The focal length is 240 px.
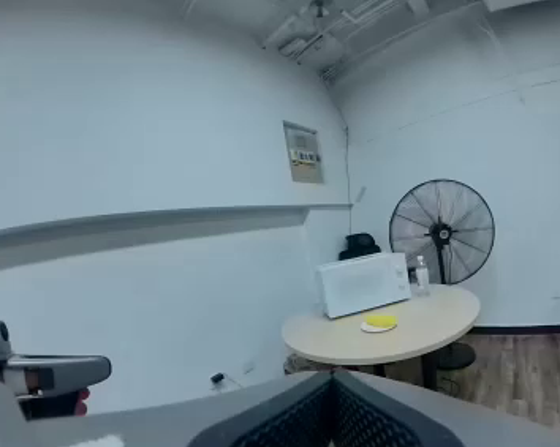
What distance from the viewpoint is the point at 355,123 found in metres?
2.542

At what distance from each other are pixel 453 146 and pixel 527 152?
64.9 cm

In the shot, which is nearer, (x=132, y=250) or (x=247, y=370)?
(x=132, y=250)

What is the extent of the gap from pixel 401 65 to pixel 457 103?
2.447 ft

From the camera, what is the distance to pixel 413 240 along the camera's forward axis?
1.575 meters

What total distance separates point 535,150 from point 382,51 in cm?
186.0

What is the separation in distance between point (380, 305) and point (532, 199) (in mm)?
1625

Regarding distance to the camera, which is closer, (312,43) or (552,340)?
(552,340)

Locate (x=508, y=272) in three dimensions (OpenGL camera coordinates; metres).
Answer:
(1.895, -0.364, -1.401)

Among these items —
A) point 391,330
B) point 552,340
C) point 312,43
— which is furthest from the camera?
point 312,43

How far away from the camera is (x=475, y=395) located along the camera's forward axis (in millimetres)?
929

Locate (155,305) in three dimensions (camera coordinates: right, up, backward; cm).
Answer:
(-74.5, -45.7, -133.4)

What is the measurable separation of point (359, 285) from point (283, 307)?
940 millimetres

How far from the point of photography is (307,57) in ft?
7.691

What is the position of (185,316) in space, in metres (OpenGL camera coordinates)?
(-0.602, -0.558, -1.419)

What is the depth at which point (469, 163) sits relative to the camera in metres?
1.659

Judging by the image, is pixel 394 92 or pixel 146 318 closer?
pixel 146 318

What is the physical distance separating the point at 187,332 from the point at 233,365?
0.406m

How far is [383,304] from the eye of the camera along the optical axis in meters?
1.086

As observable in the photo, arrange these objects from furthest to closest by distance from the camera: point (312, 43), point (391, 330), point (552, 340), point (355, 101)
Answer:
point (355, 101), point (312, 43), point (552, 340), point (391, 330)

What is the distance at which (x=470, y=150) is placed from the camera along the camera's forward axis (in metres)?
1.642

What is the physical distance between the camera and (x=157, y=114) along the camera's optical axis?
4.649 feet

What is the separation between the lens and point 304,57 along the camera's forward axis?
2.330 meters
